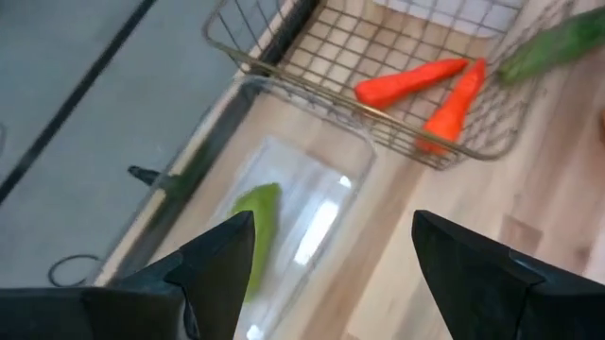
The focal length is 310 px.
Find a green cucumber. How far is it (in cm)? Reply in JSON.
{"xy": [561, 42], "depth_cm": 33.4}
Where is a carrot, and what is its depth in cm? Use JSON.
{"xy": [379, 91], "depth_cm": 34.6}
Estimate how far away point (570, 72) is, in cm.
35.5
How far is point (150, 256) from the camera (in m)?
0.350
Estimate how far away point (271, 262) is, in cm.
33.5
